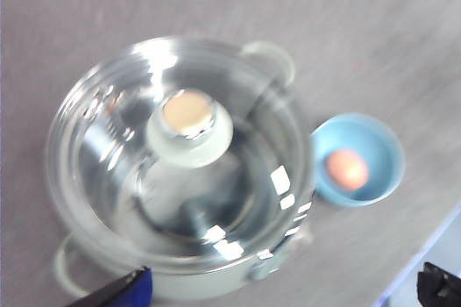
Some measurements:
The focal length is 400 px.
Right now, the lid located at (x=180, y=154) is 23.6 centimeters from the gripper tips.
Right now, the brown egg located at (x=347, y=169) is 39.5 centimeters from the gripper tips.
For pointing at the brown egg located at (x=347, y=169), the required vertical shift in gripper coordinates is down.
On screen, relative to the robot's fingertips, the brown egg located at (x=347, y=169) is higher.
